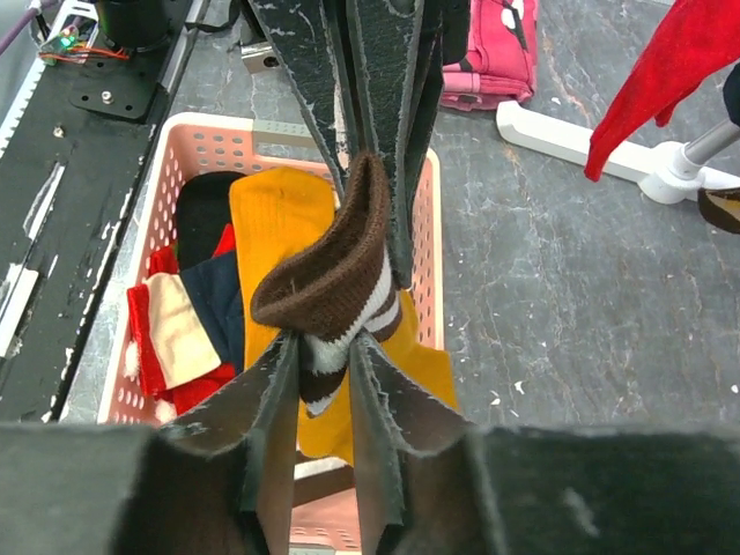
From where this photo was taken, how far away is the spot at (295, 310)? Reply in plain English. The spot at (295, 310) is at a depth of 4.9 inches.
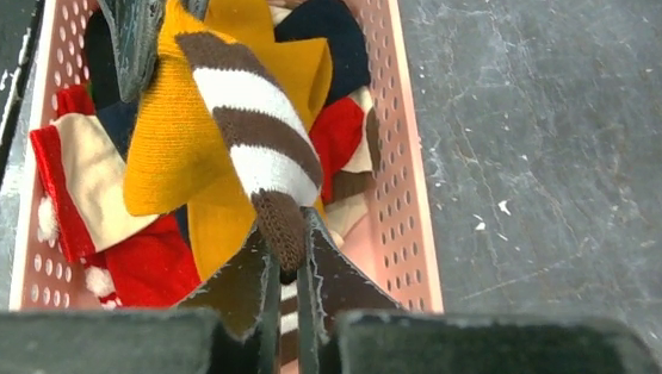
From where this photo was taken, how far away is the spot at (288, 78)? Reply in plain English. The spot at (288, 78) is at a depth of 12.5 inches.
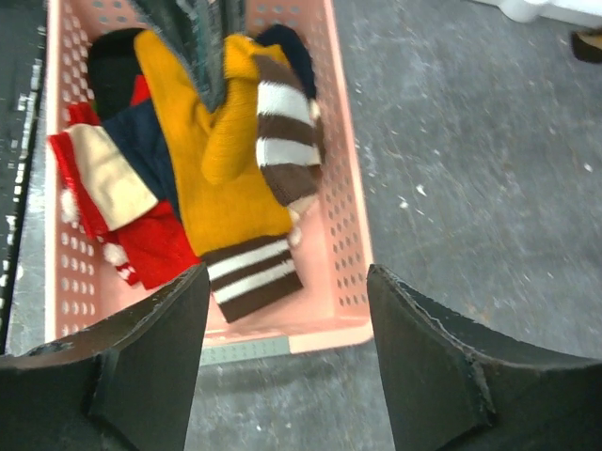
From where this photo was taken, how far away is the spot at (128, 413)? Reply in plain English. The spot at (128, 413) is at a depth of 3.0 inches.
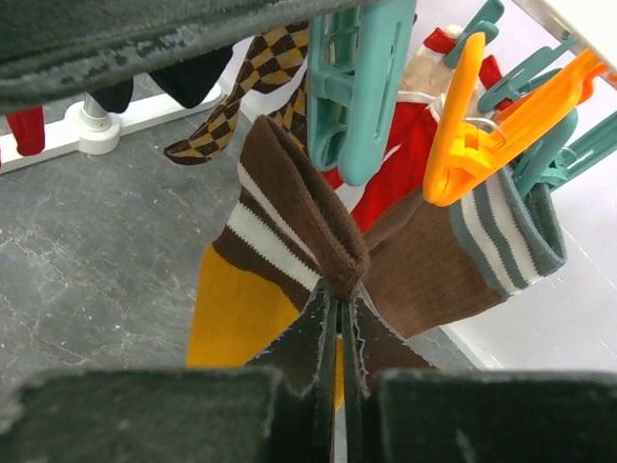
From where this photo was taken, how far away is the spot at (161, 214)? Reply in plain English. The spot at (161, 214) is at a depth of 21.8 inches.
